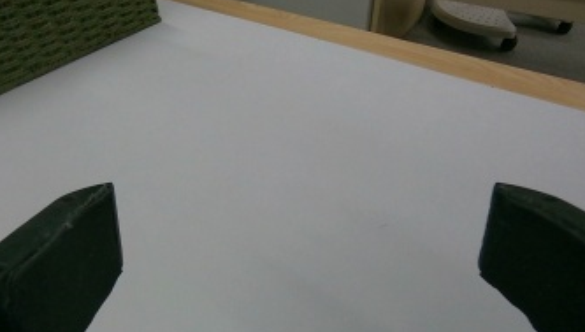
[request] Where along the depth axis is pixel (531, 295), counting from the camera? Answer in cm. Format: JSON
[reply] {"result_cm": 8}
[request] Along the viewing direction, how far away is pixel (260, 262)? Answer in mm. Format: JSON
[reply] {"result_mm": 241}
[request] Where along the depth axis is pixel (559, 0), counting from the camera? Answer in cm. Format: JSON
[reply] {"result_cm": 119}
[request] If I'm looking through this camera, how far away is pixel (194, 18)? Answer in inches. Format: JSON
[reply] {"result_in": 21}
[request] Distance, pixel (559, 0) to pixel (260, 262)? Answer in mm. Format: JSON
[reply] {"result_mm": 1357}
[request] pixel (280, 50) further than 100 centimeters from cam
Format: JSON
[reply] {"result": false}
